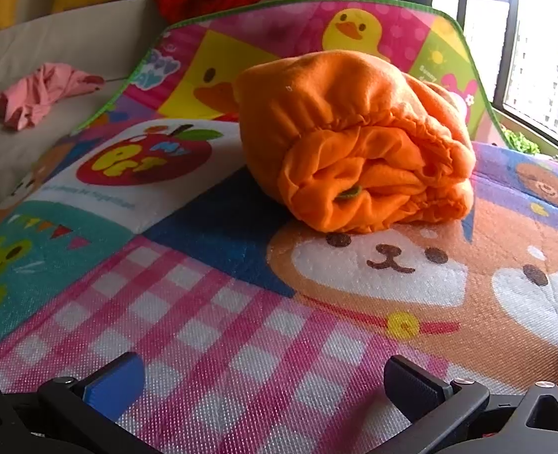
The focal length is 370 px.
Estimate the camera's range to the surface at (272, 11). Tell me briefly. -> Close to 579 mm.
Could you estimate how far the surface at (144, 139) is from the camera? Tell me briefly. -> Roughly 358 mm from the viewpoint.
Quick check: how far is the surface at (239, 405) from the surface at (153, 91)? Answer in a sentence. -> That's roughly 680 mm.
Check whether the surface at (190, 155) lies at a greater depth than the surface at (153, 91). Reply YES or NO. -> NO
Find the distance between the surface at (368, 224) and the camera. Answer in a sentence. -> I'd say 224 mm.
